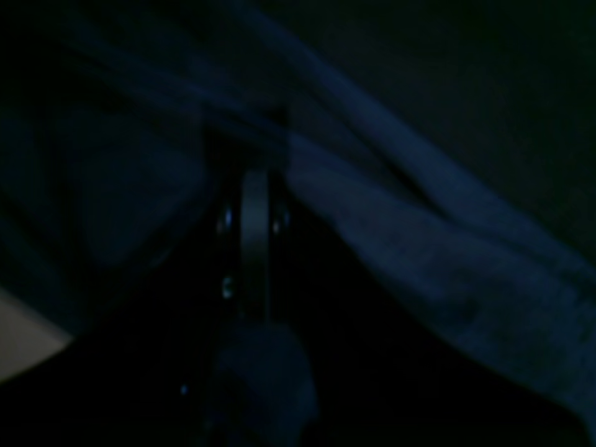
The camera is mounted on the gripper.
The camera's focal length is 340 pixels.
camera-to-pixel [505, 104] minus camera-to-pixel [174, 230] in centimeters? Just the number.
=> -3.2
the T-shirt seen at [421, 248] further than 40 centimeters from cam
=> no
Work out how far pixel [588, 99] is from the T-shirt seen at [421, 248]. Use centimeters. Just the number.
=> 7.6
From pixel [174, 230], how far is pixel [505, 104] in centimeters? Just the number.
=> 14.9
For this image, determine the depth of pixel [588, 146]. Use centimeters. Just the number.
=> 13.3
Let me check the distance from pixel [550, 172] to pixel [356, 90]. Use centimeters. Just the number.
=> 7.8
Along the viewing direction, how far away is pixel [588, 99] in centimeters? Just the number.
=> 12.9
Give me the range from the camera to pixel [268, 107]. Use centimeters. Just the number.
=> 14.3
